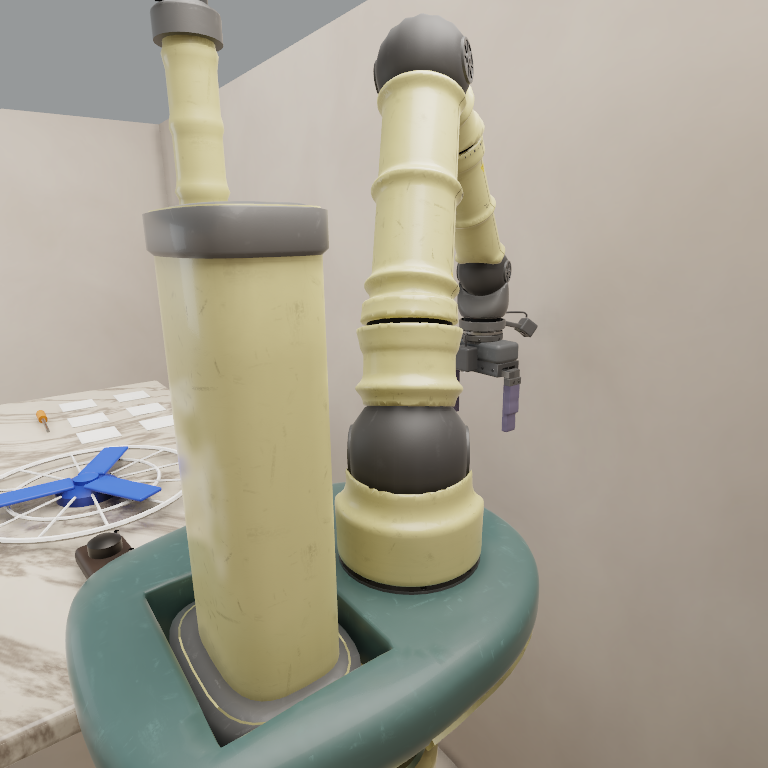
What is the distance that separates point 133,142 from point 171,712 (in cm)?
242.4

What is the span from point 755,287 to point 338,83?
3.236ft

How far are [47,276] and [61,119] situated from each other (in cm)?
60.0

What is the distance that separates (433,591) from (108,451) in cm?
95.3

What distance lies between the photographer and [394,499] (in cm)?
46.9

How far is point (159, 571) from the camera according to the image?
51.9 centimetres

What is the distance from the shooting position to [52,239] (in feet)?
7.11

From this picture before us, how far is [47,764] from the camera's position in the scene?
1343 millimetres

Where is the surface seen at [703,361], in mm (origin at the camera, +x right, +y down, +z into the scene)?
(414, -29, 713)

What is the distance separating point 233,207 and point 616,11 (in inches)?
27.45

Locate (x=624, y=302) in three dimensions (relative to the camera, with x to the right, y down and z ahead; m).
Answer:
(0.344, -0.117, 0.786)

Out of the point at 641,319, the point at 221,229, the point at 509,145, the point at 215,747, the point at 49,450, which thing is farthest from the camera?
the point at 49,450

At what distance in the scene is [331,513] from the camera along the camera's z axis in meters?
0.40

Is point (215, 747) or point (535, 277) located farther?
point (535, 277)

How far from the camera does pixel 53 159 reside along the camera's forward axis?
2.12 metres

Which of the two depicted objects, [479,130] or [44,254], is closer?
[479,130]

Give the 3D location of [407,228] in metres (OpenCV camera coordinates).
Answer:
(0.021, -0.141, 0.500)

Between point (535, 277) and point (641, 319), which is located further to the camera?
point (535, 277)

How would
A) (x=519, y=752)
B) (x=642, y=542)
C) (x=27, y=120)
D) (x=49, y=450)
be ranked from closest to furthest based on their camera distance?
(x=642, y=542) < (x=519, y=752) < (x=49, y=450) < (x=27, y=120)

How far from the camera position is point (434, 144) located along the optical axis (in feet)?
1.69

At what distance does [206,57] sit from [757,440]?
733 millimetres

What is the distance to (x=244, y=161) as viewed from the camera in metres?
1.71

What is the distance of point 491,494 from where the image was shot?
3.512ft
